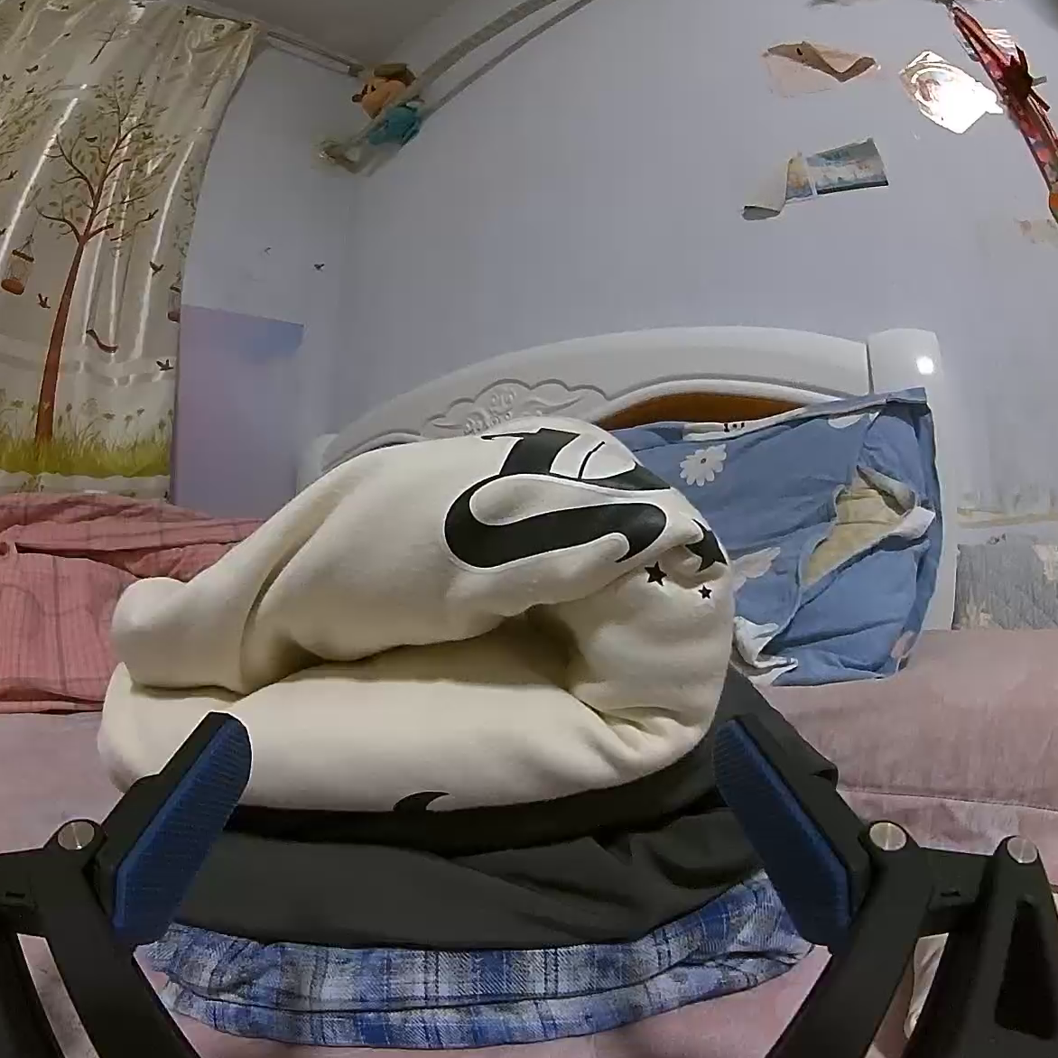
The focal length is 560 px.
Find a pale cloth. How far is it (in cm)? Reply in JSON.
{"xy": [501, 617], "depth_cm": 18.1}
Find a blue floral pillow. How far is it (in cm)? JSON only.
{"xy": [822, 503], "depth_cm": 49.3}
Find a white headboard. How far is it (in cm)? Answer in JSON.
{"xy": [601, 376], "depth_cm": 83.1}
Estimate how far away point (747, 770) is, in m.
0.09
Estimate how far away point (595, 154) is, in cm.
87.9
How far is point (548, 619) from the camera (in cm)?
19.4
